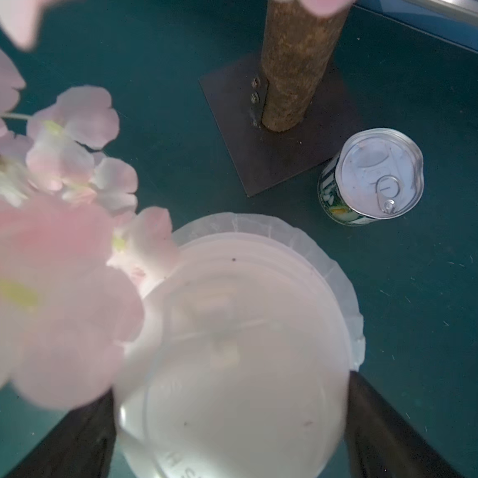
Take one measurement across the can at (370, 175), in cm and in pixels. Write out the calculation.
Actual size ≈ 7.3 cm
Edge pixels: (360, 132), (380, 219)
Size in pixels = √((380 - 360)² + (219 - 132)²) = 89 px
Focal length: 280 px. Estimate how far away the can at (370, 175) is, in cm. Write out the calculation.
Depth = focal length × actual size / size in pixels = 280 × 7.3 / 89 = 23.0 cm
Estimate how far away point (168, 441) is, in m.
0.084
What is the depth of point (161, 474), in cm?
8.2
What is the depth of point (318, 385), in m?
0.087
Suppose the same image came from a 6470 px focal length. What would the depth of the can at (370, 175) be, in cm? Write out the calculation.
Depth = focal length × actual size / size in pixels = 6470 × 7.3 / 89 = 530.7 cm
